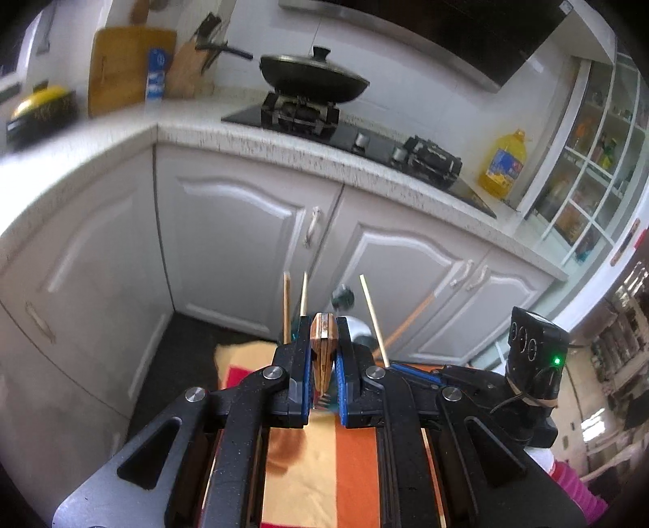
[request] From this vantage point, how far off is the point at <518, 192>? Don't use digits.
[reply] Ninety-four centimetres.
[request] Hey, which is nearer the camera, the fork @ <322, 353> or the point at <234, 256>?
[reply] The fork @ <322, 353>.
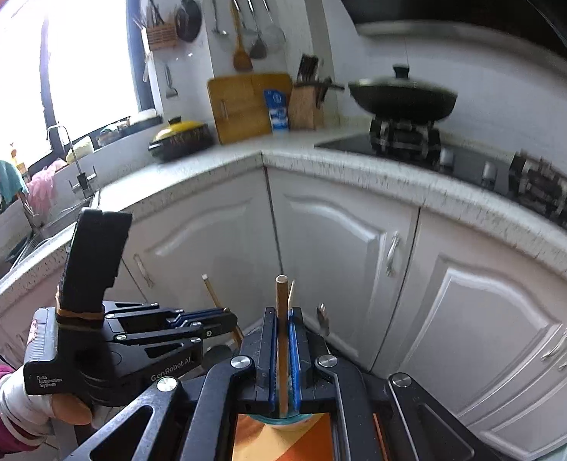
[request] From this vantage point, how far off is the wooden chopstick @ <281, 328>? Don't use digits.
[reply] Eleven centimetres.
[request] Hey, which is nearer the camera, the point at <90, 282> or the point at <407, 91>?
[reply] The point at <90, 282>.
